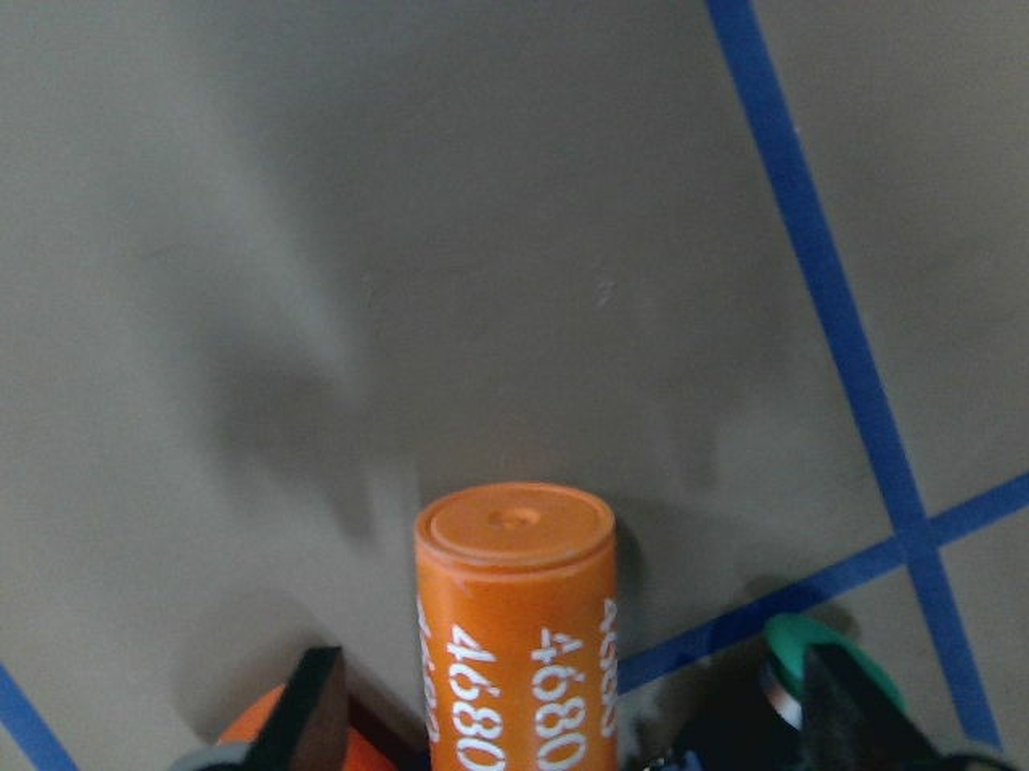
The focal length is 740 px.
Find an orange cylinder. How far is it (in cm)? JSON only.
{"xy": [516, 554], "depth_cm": 15.5}
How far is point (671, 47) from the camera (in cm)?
17.5
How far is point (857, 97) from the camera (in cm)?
18.1
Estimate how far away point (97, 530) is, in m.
0.191
